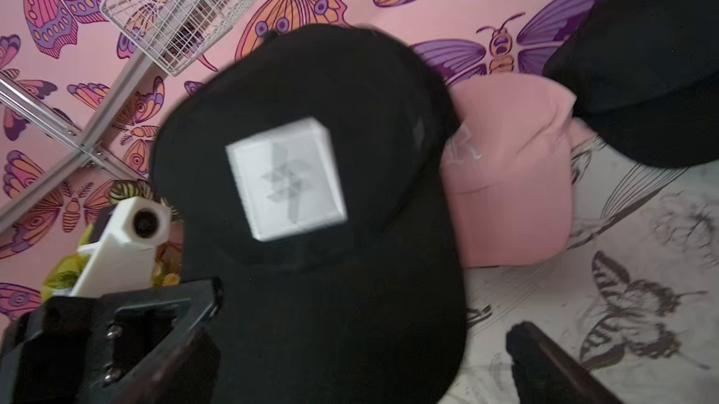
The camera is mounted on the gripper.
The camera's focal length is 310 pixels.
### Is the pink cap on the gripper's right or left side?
right

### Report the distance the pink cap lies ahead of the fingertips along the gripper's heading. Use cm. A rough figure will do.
21 cm

